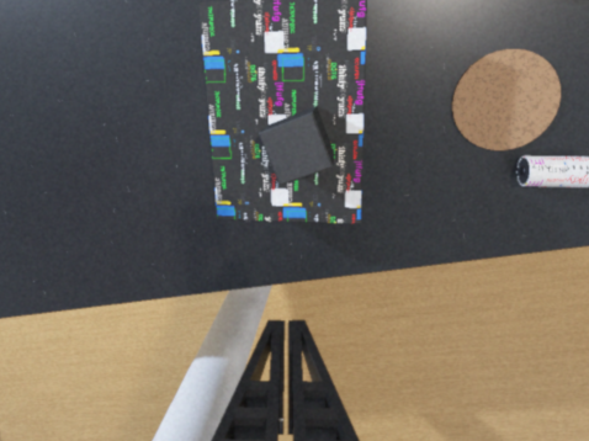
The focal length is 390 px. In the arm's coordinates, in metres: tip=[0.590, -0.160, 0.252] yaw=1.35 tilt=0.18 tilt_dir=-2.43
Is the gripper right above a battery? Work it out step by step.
Battery: pixel (556, 171)
Going straight down, the gripper lands at: (321, 172)
Gap right in the image: about 0.191 m
Gap up in the image: about -0.002 m
Image right, in the arm's axes = (cos(yaw), sin(yaw)) = (cos(1.35), sin(1.35)) = (0.219, 0.976)
Image up, in the arm's axes = (-sin(yaw), cos(yaw)) = (-0.976, 0.219)
Move = gap right * image right + gap up * image up = 0.191 * (0.219, 0.976) + (-0.002) * (-0.976, 0.219) = (0.044, 0.186) m
Goal = tip + move = (0.590, -0.160) + (0.044, 0.186) = (0.634, 0.026) m
Length of the move = sqrt(0.044^2 + 0.186^2) = 0.191 m
Lined up (within 0.02 m)? 0.191 >= 0.02, so no
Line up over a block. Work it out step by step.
Block: pixel (297, 145)
Going straight down, the gripper lands at: (321, 172)
Gap right in the image: about -0.015 m
Gap up in the image: about 0.029 m
Image right, in the arm's axes = (cos(yaw), sin(yaw)) = (cos(1.35), sin(1.35)) = (0.219, 0.976)
Image up, in the arm's axes = (-sin(yaw), cos(yaw)) = (-0.976, 0.219)
Move = gap right * image right + gap up * image up = -0.015 * (0.219, 0.976) + 0.029 * (-0.976, 0.219) = (-0.032, -0.008) m
Goal = tip + move = (0.590, -0.160) + (-0.032, -0.008) = (0.558, -0.168) m
Length of the move = sqrt((-0.032)^2 + (-0.008)^2) = 0.033 m
Lined up already (within 0.02 m)? 0.033 >= 0.02, so no
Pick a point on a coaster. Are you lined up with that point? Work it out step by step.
Coaster: pixel (505, 99)
Going straight down, the gripper lands at: (321, 172)
Gap right in the image: about 0.151 m
Gap up in the image: about 0.054 m
Image right, in the arm's axes = (cos(yaw), sin(yaw)) = (cos(1.35), sin(1.35)) = (0.219, 0.976)
Image up, in the arm's axes = (-sin(yaw), cos(yaw)) = (-0.976, 0.219)
Move = gap right * image right + gap up * image up = 0.151 * (0.219, 0.976) + 0.054 * (-0.976, 0.219) = (-0.020, 0.159) m
Goal = tip + move = (0.590, -0.160) + (-0.020, 0.159) = (0.570, -0.001) m
Length of the move = sqrt((-0.020)^2 + 0.159^2) = 0.160 m
Lined up (within 0.02 m)? 0.160 >= 0.02, so no
